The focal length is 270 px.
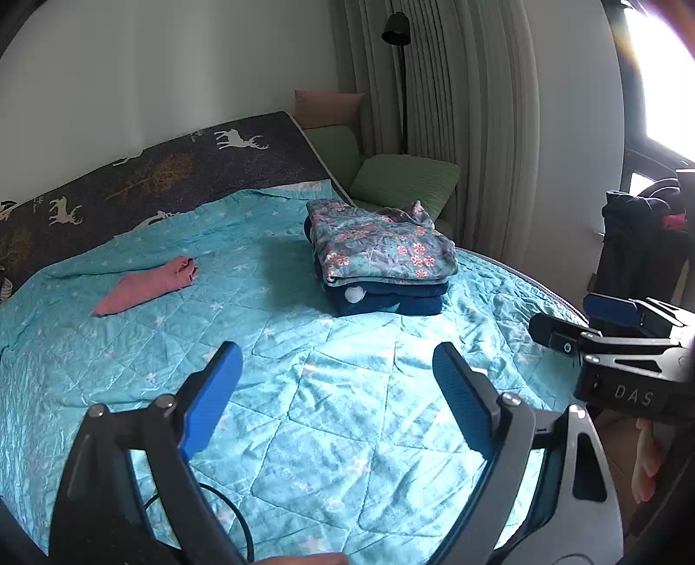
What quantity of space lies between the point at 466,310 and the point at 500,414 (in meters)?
0.381

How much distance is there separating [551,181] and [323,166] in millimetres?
957

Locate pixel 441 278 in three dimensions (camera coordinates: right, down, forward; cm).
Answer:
(14.6, 0.3, 35.5)

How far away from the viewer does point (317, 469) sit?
0.195 metres

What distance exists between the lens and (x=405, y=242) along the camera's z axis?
0.367 meters

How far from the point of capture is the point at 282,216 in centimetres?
93.3

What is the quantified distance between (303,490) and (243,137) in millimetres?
1294

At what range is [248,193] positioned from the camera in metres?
0.946

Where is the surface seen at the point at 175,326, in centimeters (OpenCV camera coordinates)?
(-26.3, 8.1, 37.6)

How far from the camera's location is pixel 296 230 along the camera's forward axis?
0.757 meters

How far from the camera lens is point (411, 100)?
3.322 ft

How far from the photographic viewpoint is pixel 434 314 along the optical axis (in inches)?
15.48

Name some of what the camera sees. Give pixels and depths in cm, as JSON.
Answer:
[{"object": "turquoise quilt", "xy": [329, 404], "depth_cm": 25.5}, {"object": "rolled pink garment", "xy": [145, 285], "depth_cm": 46.1}]

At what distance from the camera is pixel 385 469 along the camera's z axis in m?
0.192

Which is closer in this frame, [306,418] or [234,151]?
[306,418]

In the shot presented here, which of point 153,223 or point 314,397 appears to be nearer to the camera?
point 314,397

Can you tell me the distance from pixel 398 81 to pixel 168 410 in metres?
1.403

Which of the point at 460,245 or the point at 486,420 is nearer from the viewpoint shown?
the point at 486,420
